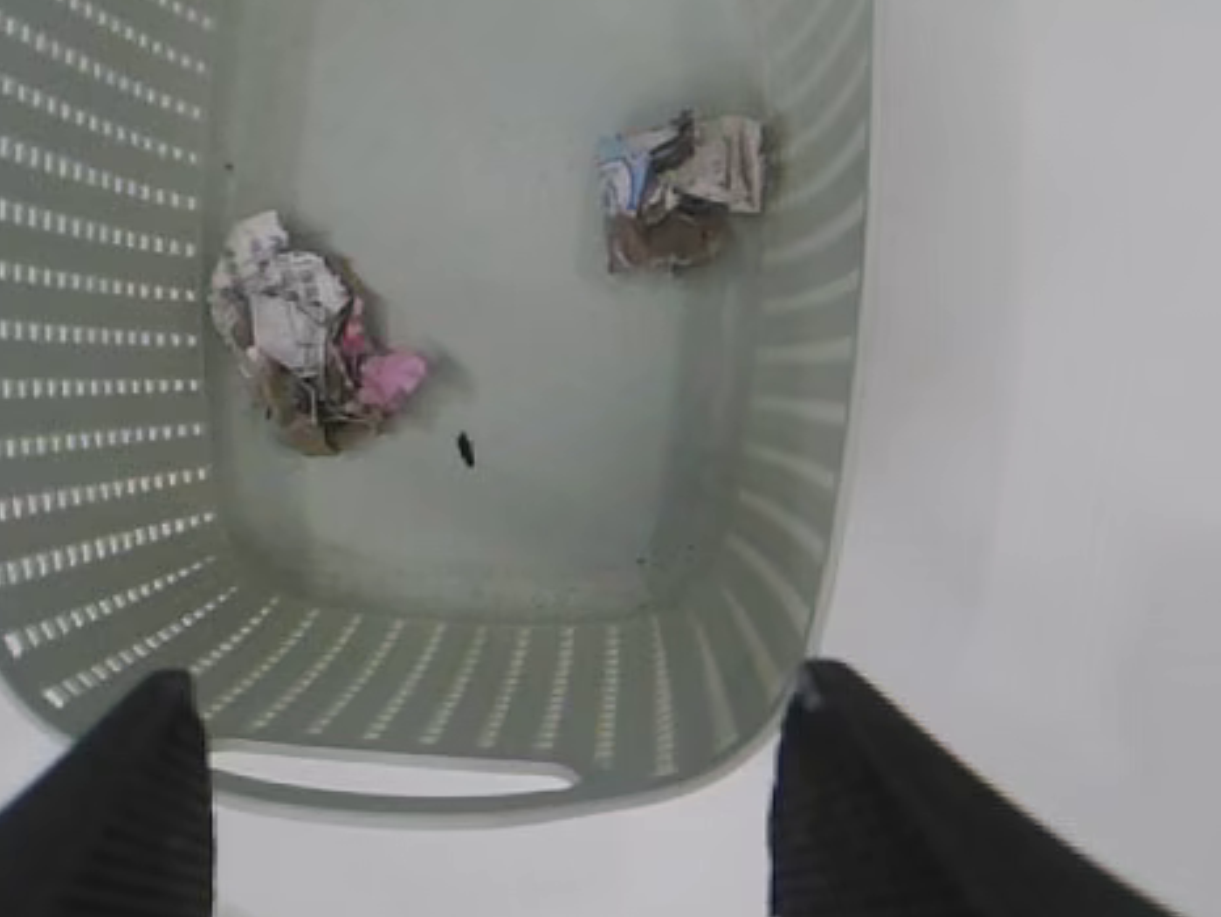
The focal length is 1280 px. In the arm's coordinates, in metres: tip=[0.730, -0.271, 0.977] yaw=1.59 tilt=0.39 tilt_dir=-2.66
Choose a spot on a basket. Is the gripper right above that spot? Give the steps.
Basket: pixel (389, 48)
Going straight down, the gripper lands at: (613, 482)
Error right in the picture: about -0.055 m
Error up in the picture: about 0.104 m
Picture right, in the arm's axes = (cos(yaw), sin(yaw)) = (cos(1.59), sin(1.59)) = (-0.019, 1.000)
Picture up, in the arm's axes = (-sin(yaw), cos(yaw)) = (-1.000, -0.019)
Move = error right * picture right + error up * picture up = -0.055 * (-0.019, 1.000) + 0.104 * (-1.000, -0.019) = (-0.103, -0.057) m
Goal = tip + move = (0.730, -0.271) + (-0.103, -0.057) = (0.627, -0.328) m
Length of the move = sqrt((-0.103)^2 + (-0.057)^2) = 0.118 m
Lined up (within 0.02 m)? 0.118 >= 0.02, so no
